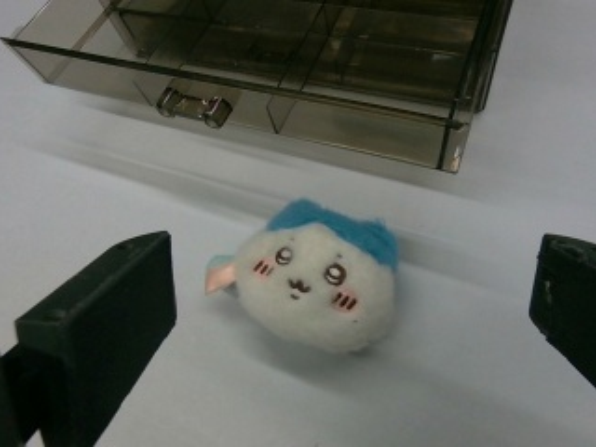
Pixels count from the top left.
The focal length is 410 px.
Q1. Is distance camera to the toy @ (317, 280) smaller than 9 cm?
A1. No

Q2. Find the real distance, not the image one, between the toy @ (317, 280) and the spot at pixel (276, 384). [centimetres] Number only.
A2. 5.0

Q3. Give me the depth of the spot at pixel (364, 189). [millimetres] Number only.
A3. 200

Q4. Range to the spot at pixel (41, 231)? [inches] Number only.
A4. 8.7

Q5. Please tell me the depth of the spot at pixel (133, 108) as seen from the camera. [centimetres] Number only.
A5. 26.1

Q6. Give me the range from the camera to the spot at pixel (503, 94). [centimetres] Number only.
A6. 21.5

